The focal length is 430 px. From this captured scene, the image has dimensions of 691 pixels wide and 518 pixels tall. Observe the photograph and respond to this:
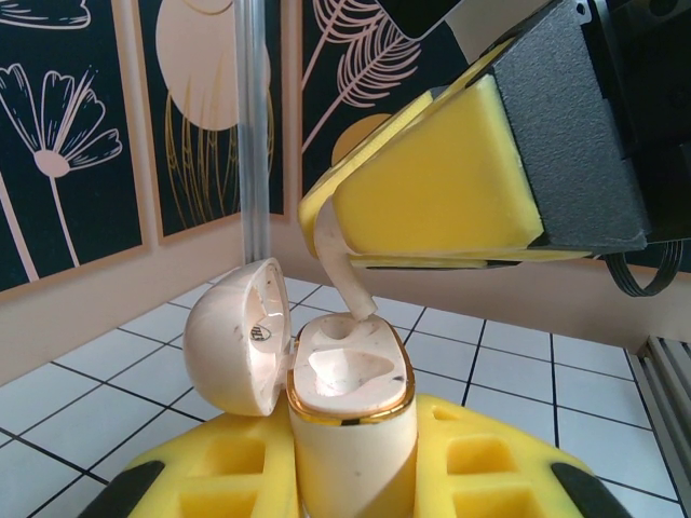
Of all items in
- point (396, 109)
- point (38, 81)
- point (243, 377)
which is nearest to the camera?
point (243, 377)

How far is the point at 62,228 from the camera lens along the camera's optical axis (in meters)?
0.53

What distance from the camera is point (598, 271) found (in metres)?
0.68

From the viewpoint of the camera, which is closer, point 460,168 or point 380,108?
point 460,168

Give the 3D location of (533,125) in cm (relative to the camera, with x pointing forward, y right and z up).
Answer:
(8.4, 3.8, 2.7)

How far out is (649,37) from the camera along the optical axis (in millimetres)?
106

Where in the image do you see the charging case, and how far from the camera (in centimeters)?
[351, 433], 6.2 centimeters

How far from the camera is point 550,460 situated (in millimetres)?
63

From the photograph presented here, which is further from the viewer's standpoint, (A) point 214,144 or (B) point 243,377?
(A) point 214,144

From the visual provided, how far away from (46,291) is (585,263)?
2.542 feet

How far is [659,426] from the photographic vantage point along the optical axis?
0.47 metres

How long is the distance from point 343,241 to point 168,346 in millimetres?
566

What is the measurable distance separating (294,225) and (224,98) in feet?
0.89

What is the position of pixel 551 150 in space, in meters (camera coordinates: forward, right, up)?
(0.085, 0.042, 0.022)

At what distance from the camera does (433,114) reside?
0.271 ft

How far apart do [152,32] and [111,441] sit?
544 millimetres

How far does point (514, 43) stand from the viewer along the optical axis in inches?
3.33

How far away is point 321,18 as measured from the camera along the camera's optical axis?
2.408 feet
